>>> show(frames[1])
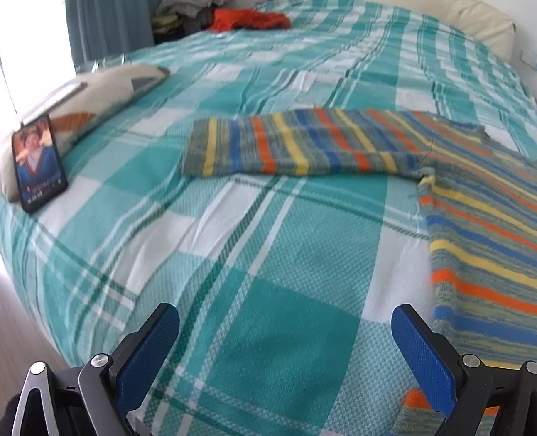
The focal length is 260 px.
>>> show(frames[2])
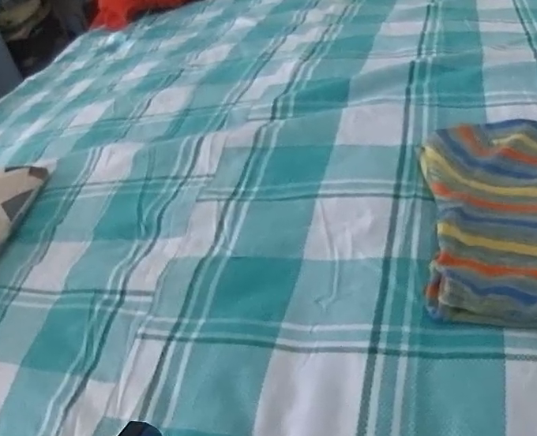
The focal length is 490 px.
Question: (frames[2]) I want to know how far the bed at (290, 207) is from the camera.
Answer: 477 mm.

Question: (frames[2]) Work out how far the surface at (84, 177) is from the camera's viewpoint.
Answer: 638 mm.

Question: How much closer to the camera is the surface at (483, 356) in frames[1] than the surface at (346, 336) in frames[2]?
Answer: 252 mm.

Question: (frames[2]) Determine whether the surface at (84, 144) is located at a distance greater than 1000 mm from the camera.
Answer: No.

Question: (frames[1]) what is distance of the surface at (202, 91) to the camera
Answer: 361 mm.

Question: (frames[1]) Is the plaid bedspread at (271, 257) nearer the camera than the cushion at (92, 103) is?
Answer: Yes.

